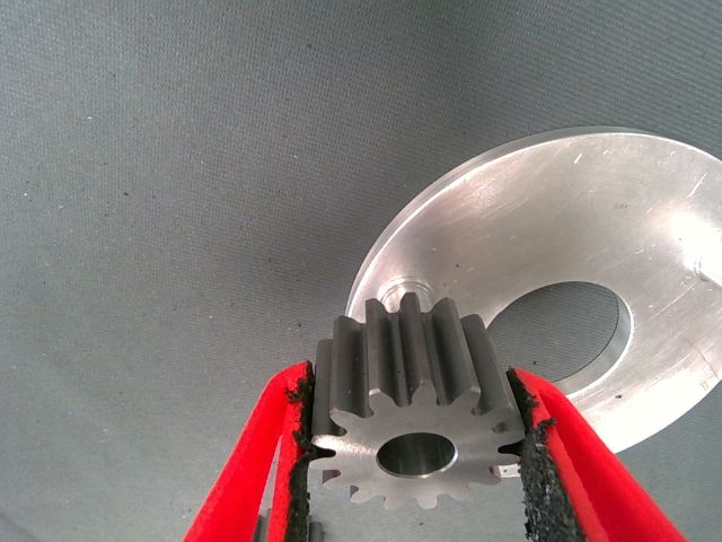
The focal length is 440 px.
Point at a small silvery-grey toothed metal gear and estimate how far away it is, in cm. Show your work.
Pixel: (417, 412)
Opposite edges: (315, 399), (515, 403)
Apparent span = sqrt((515 - 315)^2 + (403 - 399)^2) = 200 px
Physical span ≈ 3.6 cm
Distance from the camera = focal length * physical span / apparent span = 440 * 3.6 / 200 = 7.9 cm
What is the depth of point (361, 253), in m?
0.13
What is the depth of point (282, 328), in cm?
14.0
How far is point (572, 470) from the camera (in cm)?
7.0
